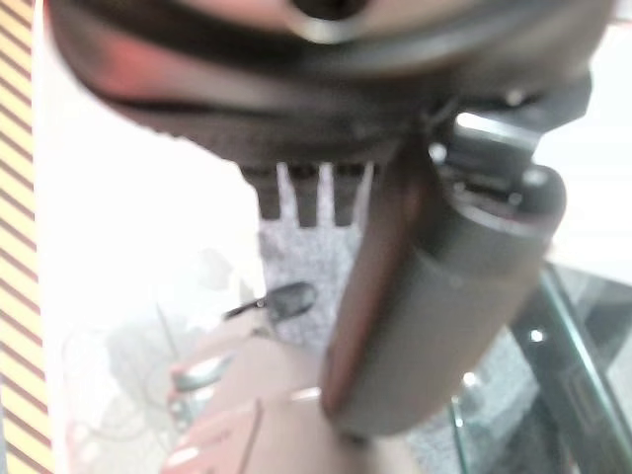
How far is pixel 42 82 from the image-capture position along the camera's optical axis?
0.606 metres

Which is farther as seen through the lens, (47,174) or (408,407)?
(47,174)

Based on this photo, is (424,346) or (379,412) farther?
(379,412)

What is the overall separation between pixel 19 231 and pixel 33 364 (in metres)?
0.255

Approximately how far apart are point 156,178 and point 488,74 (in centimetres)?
70.4

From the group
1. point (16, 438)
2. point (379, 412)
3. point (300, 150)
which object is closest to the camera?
point (300, 150)

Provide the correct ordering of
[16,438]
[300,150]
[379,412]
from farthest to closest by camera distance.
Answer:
[16,438]
[379,412]
[300,150]

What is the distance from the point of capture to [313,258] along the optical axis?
0.656 m

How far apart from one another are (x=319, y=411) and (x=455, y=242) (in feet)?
0.299

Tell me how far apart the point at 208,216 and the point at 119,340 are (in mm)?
291

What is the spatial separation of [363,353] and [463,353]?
0.074 ft

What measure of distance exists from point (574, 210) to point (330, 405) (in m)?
0.403

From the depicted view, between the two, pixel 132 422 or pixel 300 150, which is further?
pixel 132 422

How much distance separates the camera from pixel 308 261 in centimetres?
65.4

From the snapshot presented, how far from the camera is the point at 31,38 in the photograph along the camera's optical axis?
0.610 metres

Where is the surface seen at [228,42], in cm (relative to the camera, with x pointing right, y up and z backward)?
(-1.4, 2.8, -4.0)

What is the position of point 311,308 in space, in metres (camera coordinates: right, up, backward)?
(-0.040, -0.127, -0.644)

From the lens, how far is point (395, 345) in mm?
68

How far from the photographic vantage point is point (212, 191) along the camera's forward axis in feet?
2.092

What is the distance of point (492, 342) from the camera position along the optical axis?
0.216 feet

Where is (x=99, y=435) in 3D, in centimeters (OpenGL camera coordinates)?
(-42.8, -34.6, -55.3)

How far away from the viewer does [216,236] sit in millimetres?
629

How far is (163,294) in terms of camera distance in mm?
601
